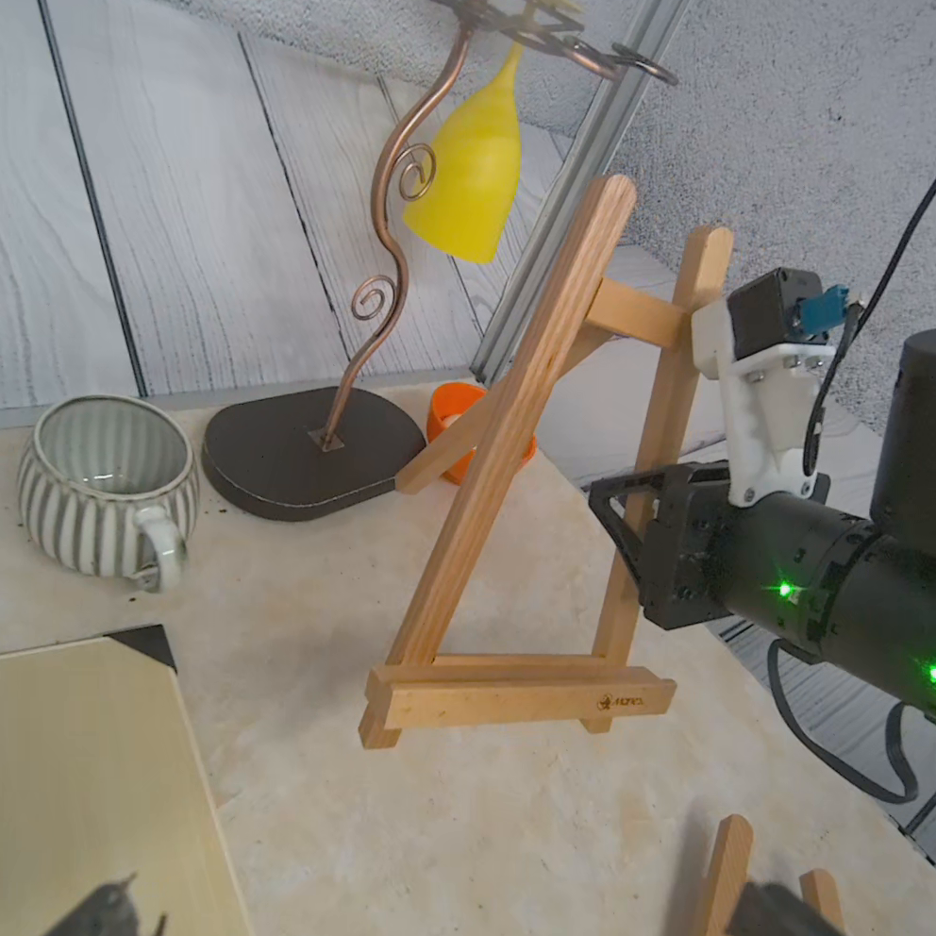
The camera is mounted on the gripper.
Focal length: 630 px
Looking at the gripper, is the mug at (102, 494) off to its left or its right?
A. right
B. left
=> B
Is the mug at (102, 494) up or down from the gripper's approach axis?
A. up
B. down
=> B
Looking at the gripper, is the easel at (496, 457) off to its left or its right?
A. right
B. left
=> A
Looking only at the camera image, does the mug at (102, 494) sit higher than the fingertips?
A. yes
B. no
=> A
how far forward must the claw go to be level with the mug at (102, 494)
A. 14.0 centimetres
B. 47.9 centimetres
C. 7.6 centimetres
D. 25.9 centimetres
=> D
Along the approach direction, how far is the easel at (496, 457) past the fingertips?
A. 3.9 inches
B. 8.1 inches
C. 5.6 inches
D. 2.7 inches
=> B
